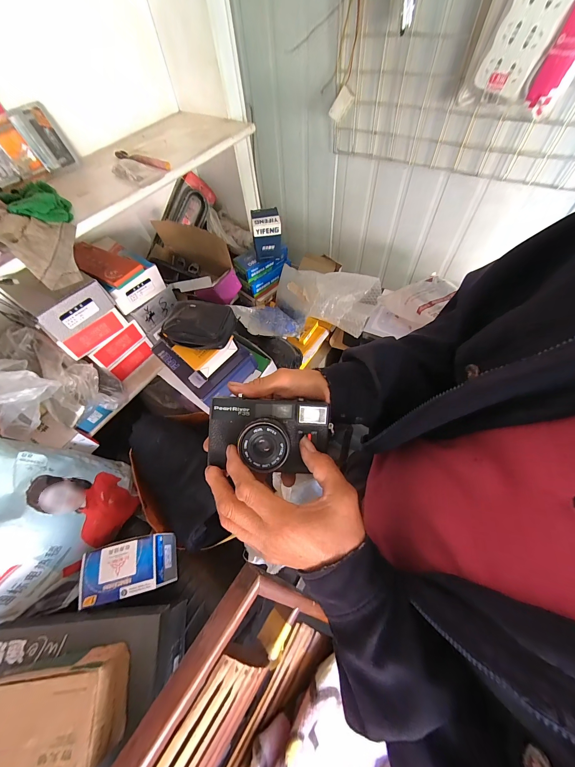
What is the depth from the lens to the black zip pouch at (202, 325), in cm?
55.9
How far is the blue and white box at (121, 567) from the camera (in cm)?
53.4
